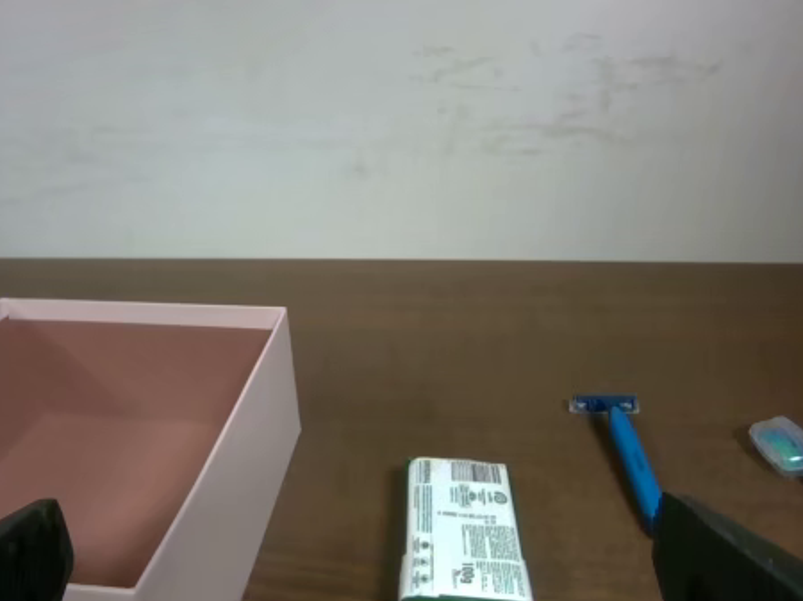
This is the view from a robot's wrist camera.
Question: fingers to the blue razor @ (587,403) how far
I need it in cm.
Answer: about 33.3 centimeters

Question: fingers to the toothbrush @ (789,448) how far
I need it in cm.
Answer: about 34.8 centimeters

Question: fingers to the green-and-white box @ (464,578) how far
I need it in cm.
Answer: about 17.9 centimeters

